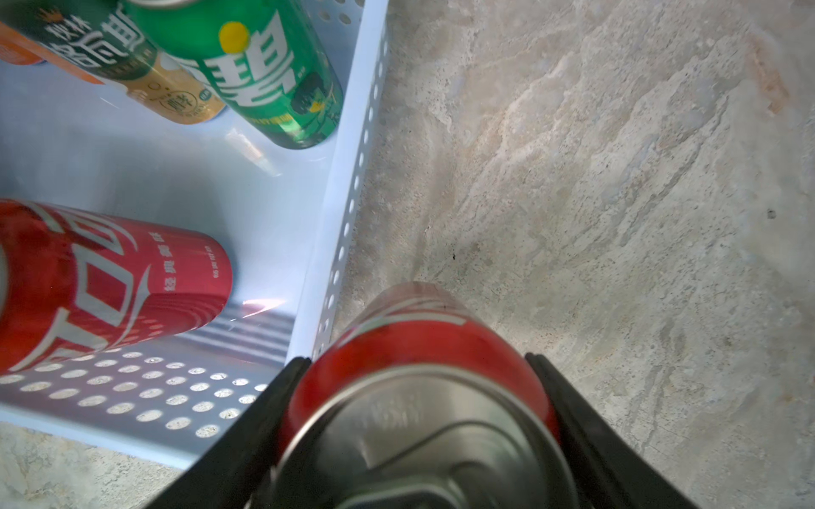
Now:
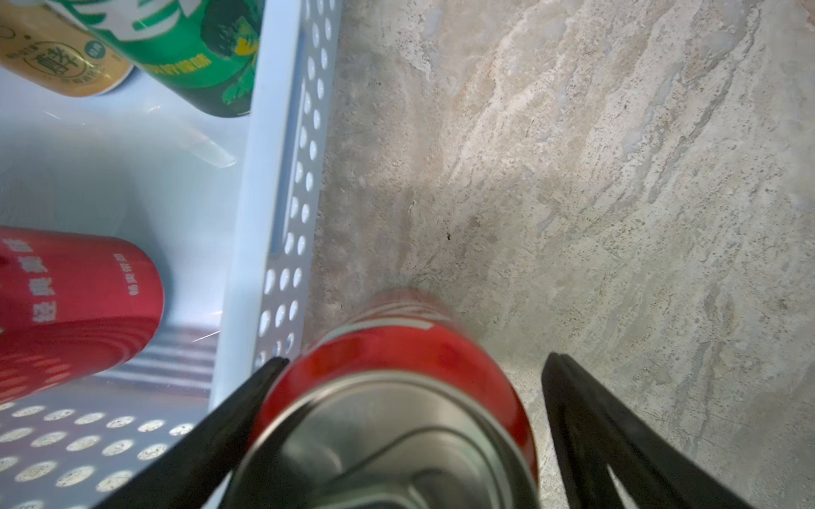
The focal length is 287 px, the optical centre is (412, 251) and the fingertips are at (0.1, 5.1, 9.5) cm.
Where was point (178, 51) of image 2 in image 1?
[273, 112]
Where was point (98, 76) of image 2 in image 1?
[202, 112]
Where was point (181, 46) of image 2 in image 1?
[276, 109]
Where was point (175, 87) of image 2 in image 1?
[260, 129]
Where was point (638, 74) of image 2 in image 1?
[620, 140]
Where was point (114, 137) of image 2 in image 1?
[204, 154]
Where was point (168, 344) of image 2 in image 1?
[230, 317]
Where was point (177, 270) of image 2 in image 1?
[242, 263]
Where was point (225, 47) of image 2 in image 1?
[303, 108]
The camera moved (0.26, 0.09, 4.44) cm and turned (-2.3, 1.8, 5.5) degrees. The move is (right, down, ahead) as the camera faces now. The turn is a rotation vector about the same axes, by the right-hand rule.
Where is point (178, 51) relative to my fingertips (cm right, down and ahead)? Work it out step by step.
Same point in image 1: (273, 112)
Lens distortion: small
Without the rotation = (273, 112) rotated by (2.3, -1.8, -5.5) degrees = (245, 110)
Disparity in x = 245 − 178 = 67 px
Pixels from centre = 245 − 412 = -167 px
Depth = (focal length × move right − pixels from centre × move ahead) / disparity = (287 × 0.26 − (-167) × 4.44) / 67 = (74.62 − (-741.48)) / 67 = 816.1 / 67 = 12.2 cm
Right of the camera ≈ -10.0 cm
Down from the camera ≈ -8.0 cm
From the fingertips = (right, down, depth) − fingertips = (-10.0, -8.0, 12.2) − (0.1, 5.1, 9.5) = (-10.1, -13.1, 2.7) cm
Would the fingertips close on that exact spot? no
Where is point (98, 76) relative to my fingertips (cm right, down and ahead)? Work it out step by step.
Same point in image 1: (202, 112)
Lens distortion: small
Without the rotation = (202, 112) rotated by (2.3, -1.8, -5.5) degrees = (170, 116)
Disparity in x = 170 − 98 = 72 px
Pixels from centre = 170 − 412 = -242 px
Depth = (focal length × move right − pixels from centre × move ahead) / disparity = (287 × 0.26 − (-242) × 4.44) / 72 = (74.62 − (-1074.48)) / 72 = 1149.1 / 72 = 16.0 cm
Right of the camera ≈ -17.6 cm
Down from the camera ≈ -9.1 cm
From the fingertips = (right, down, depth) − fingertips = (-17.6, -9.1, 16.0) − (0.1, 5.1, 9.5) = (-17.7, -14.2, 6.5) cm
Would the fingertips close on that exact spot? no
